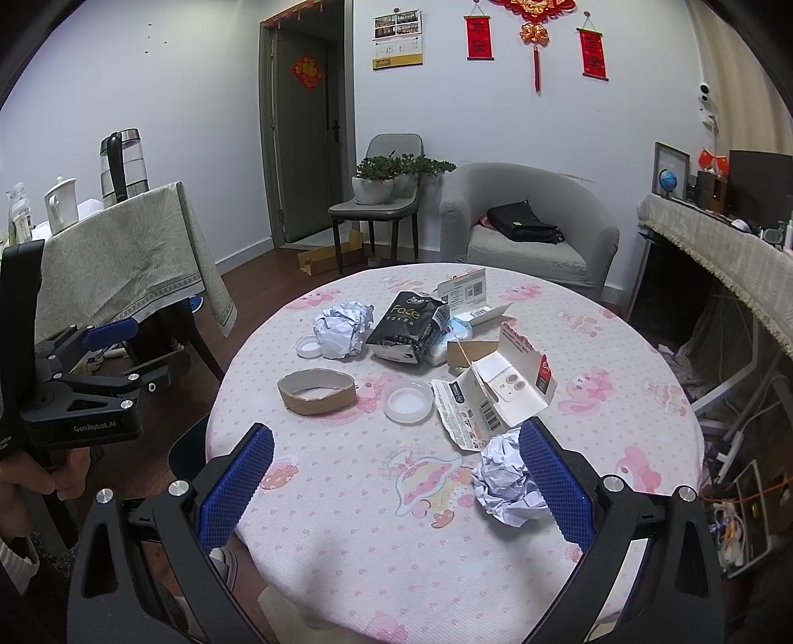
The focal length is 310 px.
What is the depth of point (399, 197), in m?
1.57
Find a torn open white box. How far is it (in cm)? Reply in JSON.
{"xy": [501, 392], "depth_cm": 21.1}
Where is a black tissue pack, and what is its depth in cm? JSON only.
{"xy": [409, 325], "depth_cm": 26.8}
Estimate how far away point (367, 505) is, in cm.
16.5
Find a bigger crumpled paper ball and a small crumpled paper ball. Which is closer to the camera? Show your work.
Bigger crumpled paper ball: pixel (342, 327), depth ≈ 27.8 cm
Small crumpled paper ball: pixel (506, 486), depth ≈ 14.0 cm
Comparison: 14.0 < 27.8
Closer: small crumpled paper ball
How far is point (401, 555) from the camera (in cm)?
13.6
